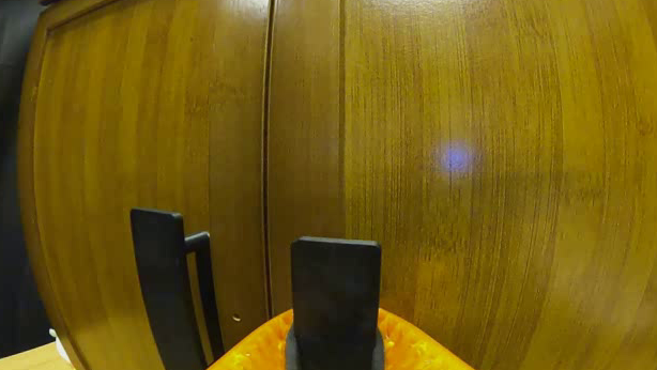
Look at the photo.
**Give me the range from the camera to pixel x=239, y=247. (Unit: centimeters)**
15.5 cm.

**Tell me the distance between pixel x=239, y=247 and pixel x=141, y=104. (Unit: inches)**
4.3 in.

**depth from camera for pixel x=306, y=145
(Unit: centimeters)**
13.9 cm.

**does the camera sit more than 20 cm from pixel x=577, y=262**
No.

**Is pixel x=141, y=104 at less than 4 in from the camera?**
No.

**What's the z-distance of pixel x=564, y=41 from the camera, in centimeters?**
10.6 cm.

